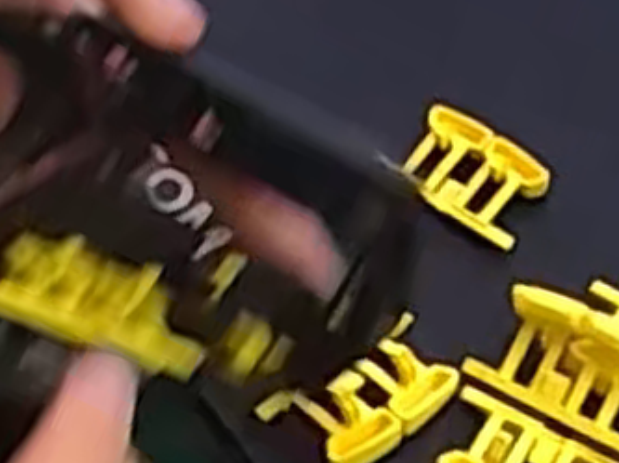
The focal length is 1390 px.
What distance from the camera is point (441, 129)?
362 mm

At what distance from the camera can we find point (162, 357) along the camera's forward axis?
274 millimetres

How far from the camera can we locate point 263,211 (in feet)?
0.947

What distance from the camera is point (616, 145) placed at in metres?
0.590

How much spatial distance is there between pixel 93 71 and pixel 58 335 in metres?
0.053

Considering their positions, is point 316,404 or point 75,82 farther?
point 316,404

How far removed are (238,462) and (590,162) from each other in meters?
0.332

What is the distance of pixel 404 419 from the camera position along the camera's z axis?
30.9 centimetres

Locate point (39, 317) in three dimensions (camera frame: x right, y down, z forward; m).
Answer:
(-0.052, 0.016, 0.267)

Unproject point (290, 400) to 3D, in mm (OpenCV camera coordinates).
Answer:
(-4, 38, 313)

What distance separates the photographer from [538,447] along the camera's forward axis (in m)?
0.310

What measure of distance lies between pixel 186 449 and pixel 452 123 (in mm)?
110

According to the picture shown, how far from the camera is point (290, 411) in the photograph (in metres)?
0.313

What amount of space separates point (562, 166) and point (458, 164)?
0.864 ft

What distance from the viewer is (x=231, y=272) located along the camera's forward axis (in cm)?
29.1

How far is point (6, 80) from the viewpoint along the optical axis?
271mm

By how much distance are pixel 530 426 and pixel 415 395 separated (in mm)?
27

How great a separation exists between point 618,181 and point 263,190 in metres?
0.342

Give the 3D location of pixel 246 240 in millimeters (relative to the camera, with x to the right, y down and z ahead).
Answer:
(-13, 2, 295)

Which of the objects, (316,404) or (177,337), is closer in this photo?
(177,337)
